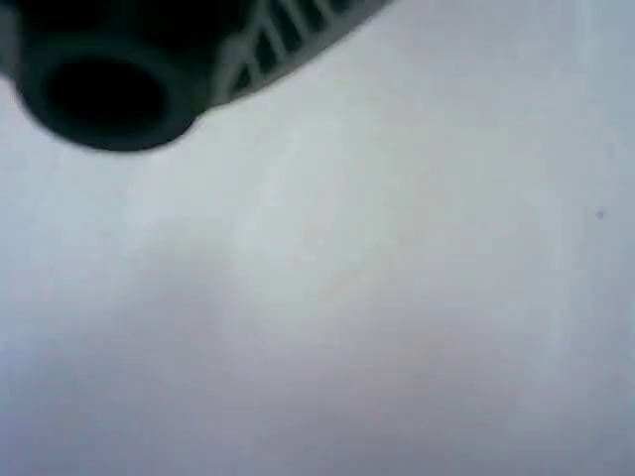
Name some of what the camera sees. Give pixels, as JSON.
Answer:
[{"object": "black sleeve", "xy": [104, 94]}]

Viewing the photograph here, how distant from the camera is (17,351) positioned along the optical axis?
198 millimetres
